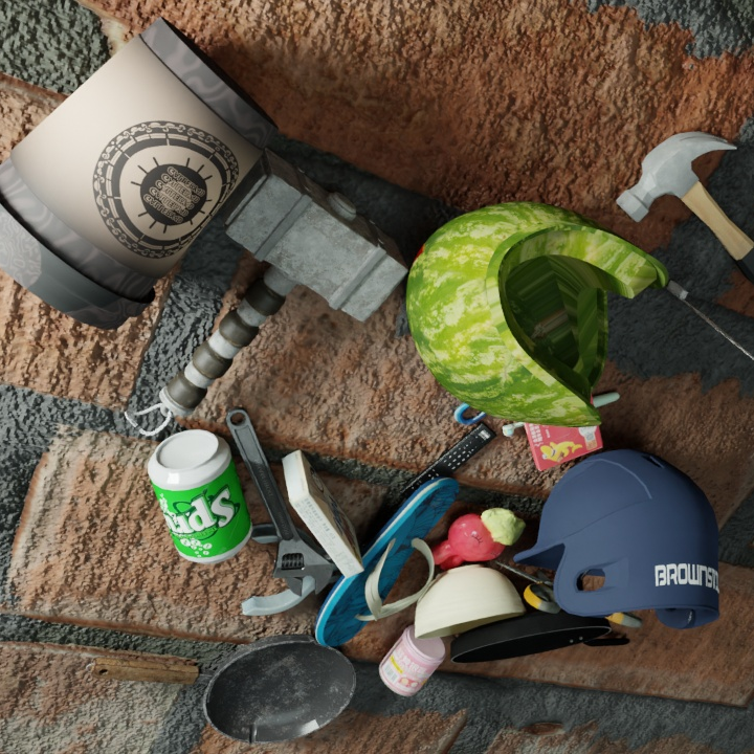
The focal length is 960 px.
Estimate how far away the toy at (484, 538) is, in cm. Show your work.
Edge pixels: (432, 548), (525, 526)
Actual span across the line of sight ≈ 12.6 cm
Apparent span = sqrt((525 - 432)^2 + (548 - 526)^2) = 96 px
Distance = focal length * actual span / apparent span = 960 * 12.6 / 96 = 126.0 cm
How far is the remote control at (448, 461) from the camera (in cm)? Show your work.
Edge pixels: (403, 501), (489, 427)
Actual span across the line of sight ≈ 14.2 cm
Apparent span = sqrt((489 - 403)^2 + (501 - 427)^2) = 113 px
Distance = focal length * actual span / apparent span = 960 * 14.2 / 113 = 120.6 cm
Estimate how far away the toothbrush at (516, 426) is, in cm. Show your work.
Edge pixels: (501, 432), (619, 395)
Actual span across the line of sight ≈ 15.5 cm
Apparent span = sqrt((619 - 501)^2 + (432 - 395)^2) = 124 px
Distance = focal length * actual span / apparent span = 960 * 15.5 / 124 = 120.0 cm
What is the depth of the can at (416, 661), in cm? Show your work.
Edge pixels: (437, 637), (395, 693)
Actual span across the line of sight ≈ 9.8 cm
Apparent span = sqrt((437 - 395)^2 + (693 - 637)^2) = 70 px
Distance = focal length * actual span / apparent span = 960 * 9.8 / 70 = 134.4 cm
